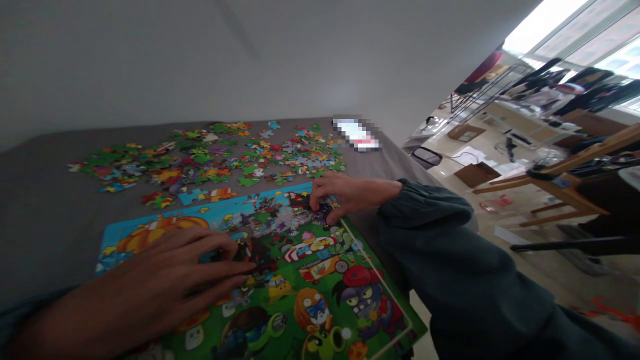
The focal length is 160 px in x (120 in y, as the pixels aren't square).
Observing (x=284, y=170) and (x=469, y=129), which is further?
(x=469, y=129)

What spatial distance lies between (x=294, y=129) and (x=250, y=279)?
1.292 feet

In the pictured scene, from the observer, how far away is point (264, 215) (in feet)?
0.81

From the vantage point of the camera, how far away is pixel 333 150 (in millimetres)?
389

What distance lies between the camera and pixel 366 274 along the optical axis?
220mm

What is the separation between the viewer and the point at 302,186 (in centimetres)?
30.3

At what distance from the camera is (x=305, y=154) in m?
0.36

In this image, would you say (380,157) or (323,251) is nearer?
(323,251)

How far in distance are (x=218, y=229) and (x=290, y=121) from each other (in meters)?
0.37

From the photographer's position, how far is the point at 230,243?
0.568 ft

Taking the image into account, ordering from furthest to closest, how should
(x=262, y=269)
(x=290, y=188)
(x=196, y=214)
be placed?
(x=290, y=188), (x=196, y=214), (x=262, y=269)

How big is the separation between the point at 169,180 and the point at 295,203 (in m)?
0.20

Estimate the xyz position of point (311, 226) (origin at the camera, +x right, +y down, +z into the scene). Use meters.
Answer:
(-0.021, 0.096, 0.251)

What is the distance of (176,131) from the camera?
0.32 metres

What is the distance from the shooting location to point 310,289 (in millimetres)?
195

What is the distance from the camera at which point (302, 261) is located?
0.21 metres

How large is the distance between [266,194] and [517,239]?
6.293 ft

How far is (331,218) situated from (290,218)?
2.55 inches

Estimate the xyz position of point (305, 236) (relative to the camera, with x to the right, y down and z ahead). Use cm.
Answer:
(-2.8, 11.1, 23.9)

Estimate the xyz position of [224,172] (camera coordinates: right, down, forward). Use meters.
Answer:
(-0.177, -0.020, 0.283)

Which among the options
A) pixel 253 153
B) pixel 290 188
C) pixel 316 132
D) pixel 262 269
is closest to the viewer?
pixel 262 269

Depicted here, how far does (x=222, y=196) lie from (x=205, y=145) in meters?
0.16

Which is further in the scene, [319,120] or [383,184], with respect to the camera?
[319,120]
